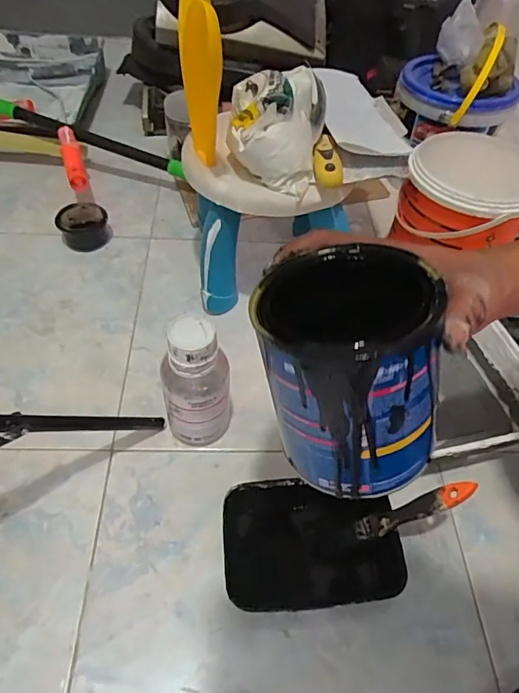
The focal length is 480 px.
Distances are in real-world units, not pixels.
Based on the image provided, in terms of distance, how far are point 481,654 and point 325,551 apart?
0.583 ft

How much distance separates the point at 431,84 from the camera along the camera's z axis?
816 millimetres

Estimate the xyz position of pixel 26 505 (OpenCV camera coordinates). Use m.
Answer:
(-0.253, 0.173, 0.524)

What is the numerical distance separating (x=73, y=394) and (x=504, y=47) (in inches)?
31.87

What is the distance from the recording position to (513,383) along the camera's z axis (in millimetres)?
628

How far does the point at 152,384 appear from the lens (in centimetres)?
62.9

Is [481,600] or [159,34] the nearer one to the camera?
[481,600]

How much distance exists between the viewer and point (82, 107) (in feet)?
3.518

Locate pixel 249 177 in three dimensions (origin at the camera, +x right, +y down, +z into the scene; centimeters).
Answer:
(-1.2, -20.0, 57.1)

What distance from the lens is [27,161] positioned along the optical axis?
36.41 inches

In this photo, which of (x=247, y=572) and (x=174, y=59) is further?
(x=174, y=59)

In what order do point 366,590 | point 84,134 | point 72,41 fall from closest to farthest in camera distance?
point 366,590, point 84,134, point 72,41

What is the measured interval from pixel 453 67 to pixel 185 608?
0.915m

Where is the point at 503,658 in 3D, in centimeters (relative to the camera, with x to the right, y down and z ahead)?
(23.5, 29.9, 46.4)

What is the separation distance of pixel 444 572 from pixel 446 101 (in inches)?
27.85

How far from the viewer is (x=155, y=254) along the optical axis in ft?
2.577

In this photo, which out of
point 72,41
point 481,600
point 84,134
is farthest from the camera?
point 72,41

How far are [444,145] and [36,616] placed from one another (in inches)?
29.78

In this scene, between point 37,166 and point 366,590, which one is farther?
point 37,166

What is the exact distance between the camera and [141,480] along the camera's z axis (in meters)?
0.552

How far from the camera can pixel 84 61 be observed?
1172 millimetres

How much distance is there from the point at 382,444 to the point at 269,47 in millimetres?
894

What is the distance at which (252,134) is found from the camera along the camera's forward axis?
1.735 ft
